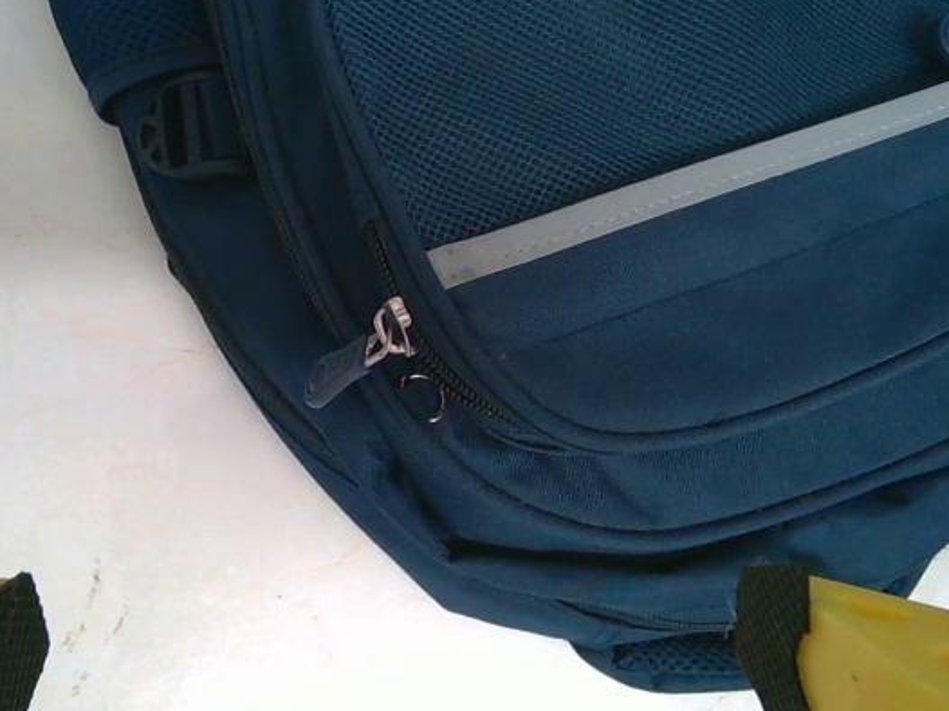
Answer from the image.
Looking at the image, is the student bag at <610, 98> situated on the gripper's left or right?
[A] left [B] right
=> [B] right
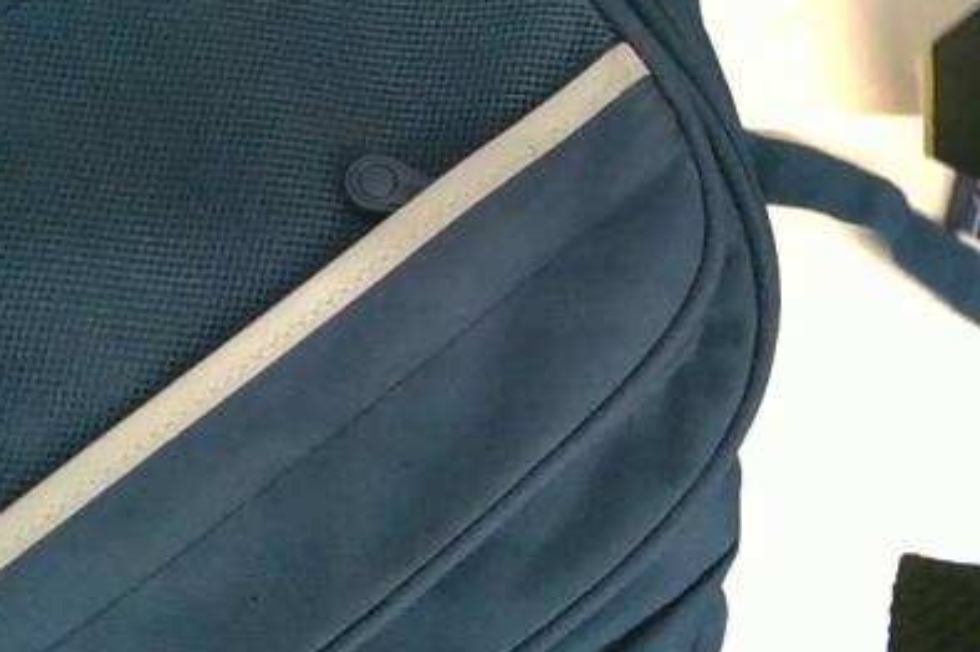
Looking at the image, is the bag at <212, 284> situated on the gripper's left or right?
[A] left [B] right
=> [A] left
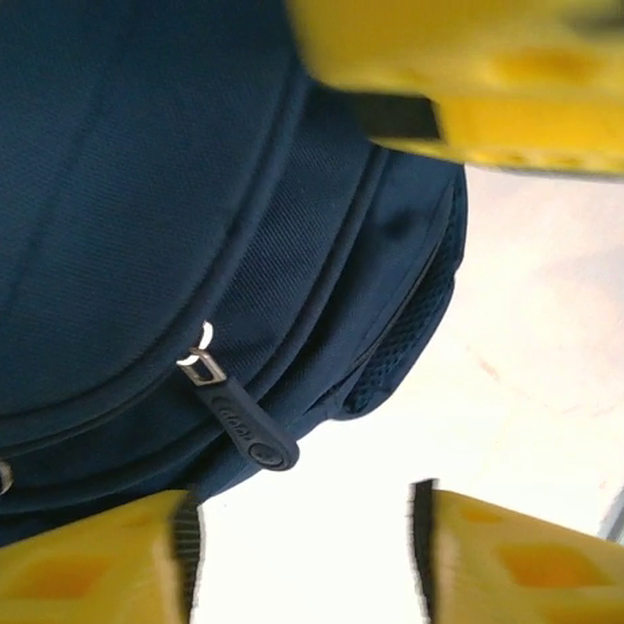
Looking at the image, is the bag at <69, 201> situated on the gripper's left or right?
[A] left [B] right
=> [A] left
